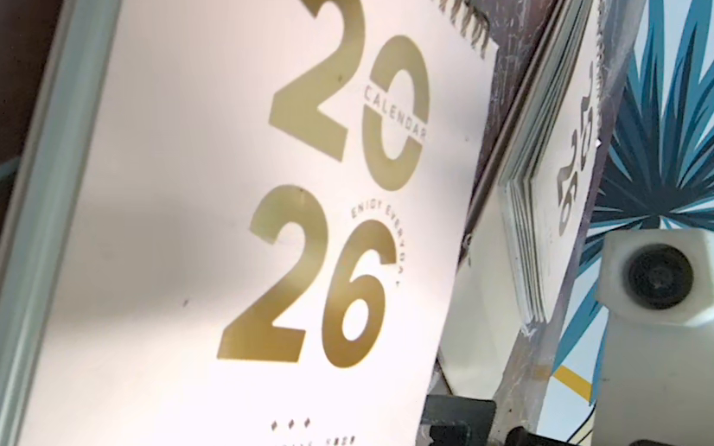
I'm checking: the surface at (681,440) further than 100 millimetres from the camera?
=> Yes
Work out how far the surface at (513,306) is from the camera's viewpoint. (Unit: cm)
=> ~38.4 centimetres
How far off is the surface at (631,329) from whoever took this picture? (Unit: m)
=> ~0.255 metres
